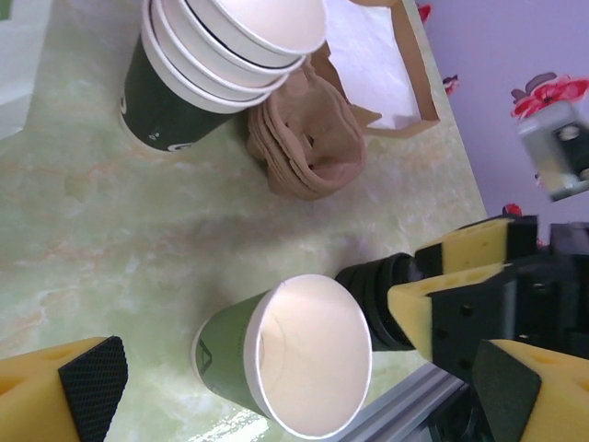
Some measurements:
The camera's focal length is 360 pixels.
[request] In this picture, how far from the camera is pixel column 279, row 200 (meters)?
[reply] approximately 0.362 meters
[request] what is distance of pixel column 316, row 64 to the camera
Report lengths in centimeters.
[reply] approximately 39.7 centimeters
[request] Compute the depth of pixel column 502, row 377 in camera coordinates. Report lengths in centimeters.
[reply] approximately 8.2 centimeters
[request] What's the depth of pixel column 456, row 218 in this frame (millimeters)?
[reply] approximately 585 millimeters
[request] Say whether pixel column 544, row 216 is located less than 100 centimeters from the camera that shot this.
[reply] yes
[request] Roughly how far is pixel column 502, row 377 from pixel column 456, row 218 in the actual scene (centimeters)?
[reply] approximately 54.8 centimeters
